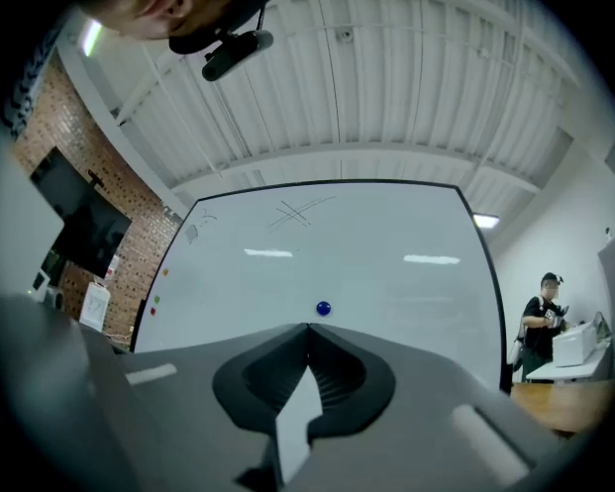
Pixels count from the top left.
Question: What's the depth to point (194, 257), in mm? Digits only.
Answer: 482

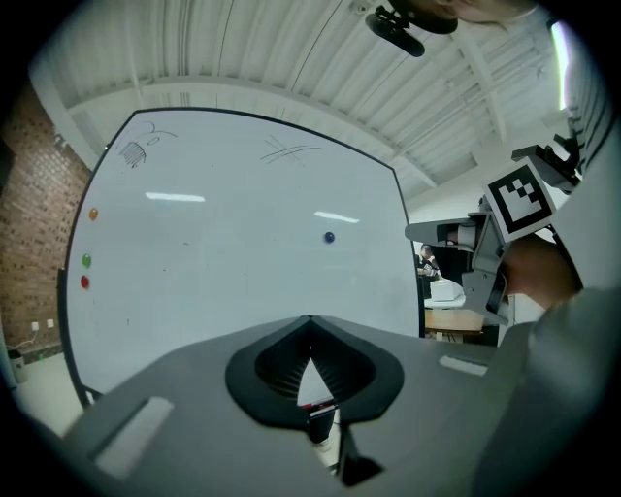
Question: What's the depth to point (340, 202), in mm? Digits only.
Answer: 451

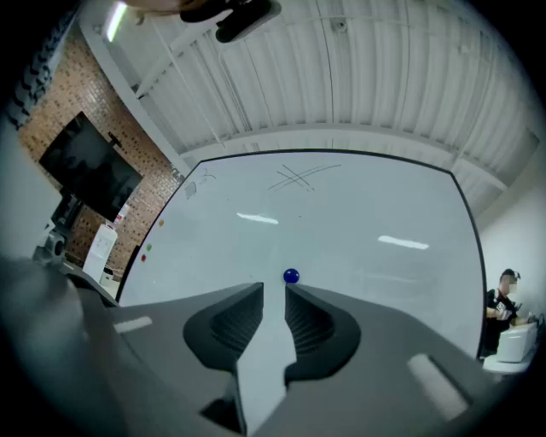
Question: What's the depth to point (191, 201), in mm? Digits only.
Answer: 478

